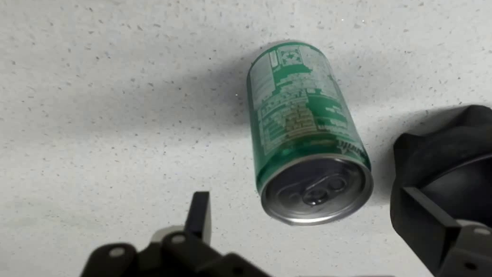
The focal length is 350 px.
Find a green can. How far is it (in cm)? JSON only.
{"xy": [309, 130], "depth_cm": 15.9}
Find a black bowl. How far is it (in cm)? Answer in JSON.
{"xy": [482, 173], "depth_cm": 27.2}
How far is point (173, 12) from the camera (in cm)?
20.3
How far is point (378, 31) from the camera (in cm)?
21.5
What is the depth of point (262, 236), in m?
0.38
